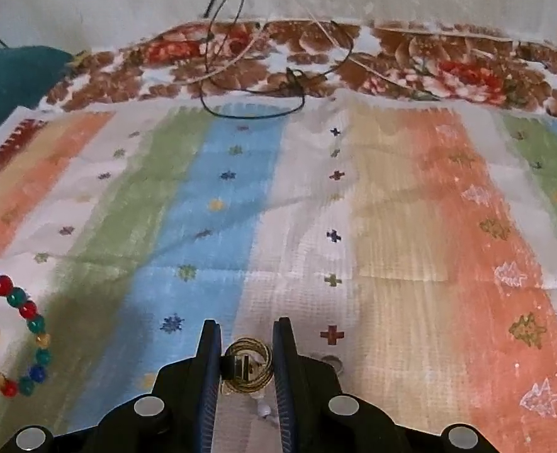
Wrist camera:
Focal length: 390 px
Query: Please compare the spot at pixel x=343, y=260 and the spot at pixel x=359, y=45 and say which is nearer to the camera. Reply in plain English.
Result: In this photo, of the spot at pixel x=343, y=260 and the spot at pixel x=359, y=45, the one closer to the camera is the spot at pixel x=343, y=260.
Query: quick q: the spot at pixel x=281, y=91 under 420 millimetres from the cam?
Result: No.
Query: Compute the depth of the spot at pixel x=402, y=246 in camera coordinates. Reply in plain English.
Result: The distance between the camera and the spot at pixel x=402, y=246 comes out to 384 millimetres.
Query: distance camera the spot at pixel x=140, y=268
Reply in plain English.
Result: Seen from the camera, the spot at pixel x=140, y=268 lies at a depth of 385 millimetres.
